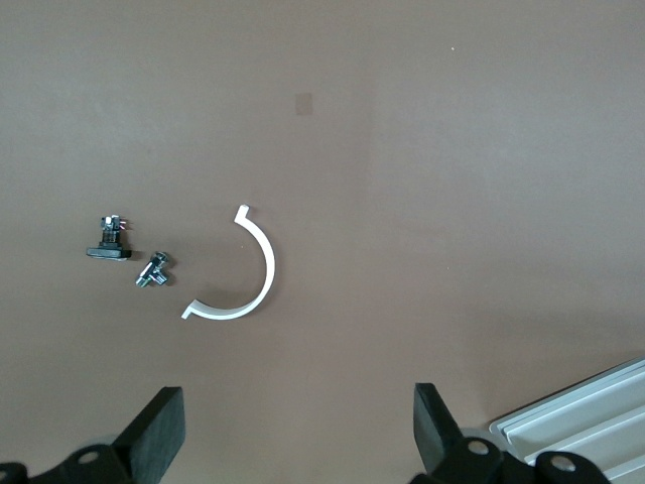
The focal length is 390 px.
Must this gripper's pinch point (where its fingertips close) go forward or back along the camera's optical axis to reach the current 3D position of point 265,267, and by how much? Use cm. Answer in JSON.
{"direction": "forward", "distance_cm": 42.4}

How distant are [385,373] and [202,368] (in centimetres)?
29.0

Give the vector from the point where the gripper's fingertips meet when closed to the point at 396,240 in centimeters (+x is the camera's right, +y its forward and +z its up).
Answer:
(11.4, 40.9, 7.1)

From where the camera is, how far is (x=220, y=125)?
0.555m

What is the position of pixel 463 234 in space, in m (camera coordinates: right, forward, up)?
(0.200, 0.568, 0.017)

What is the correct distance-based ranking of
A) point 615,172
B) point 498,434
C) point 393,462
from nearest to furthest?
point 615,172
point 498,434
point 393,462

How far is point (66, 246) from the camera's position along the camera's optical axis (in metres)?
0.594

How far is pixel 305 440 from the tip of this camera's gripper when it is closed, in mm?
535

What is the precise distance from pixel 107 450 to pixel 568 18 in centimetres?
66.3

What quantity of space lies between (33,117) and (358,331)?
572 millimetres

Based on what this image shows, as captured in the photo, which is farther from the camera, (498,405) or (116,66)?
(498,405)

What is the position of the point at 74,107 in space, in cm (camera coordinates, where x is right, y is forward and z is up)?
(-36.3, 55.8, 20.0)

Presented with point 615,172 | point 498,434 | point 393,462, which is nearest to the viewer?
point 615,172

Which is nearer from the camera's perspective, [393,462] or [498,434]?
[498,434]

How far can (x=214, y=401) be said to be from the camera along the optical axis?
0.629 meters

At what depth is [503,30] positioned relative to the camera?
519mm

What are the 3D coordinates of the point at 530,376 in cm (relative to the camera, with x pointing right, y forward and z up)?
(31.7, 60.0, -20.2)

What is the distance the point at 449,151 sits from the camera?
54.9cm

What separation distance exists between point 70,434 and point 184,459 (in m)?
0.197

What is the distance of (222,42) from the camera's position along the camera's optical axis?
53.6cm

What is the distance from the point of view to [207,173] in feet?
1.862

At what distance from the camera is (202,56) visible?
540 mm

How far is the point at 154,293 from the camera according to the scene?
0.601m

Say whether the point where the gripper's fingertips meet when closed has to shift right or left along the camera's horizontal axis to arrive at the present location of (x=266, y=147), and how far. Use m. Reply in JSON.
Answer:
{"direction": "left", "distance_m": 0.074}

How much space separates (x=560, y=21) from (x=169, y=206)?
597 mm

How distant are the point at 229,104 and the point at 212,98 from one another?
2.6 centimetres

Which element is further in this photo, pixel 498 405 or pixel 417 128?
pixel 498 405
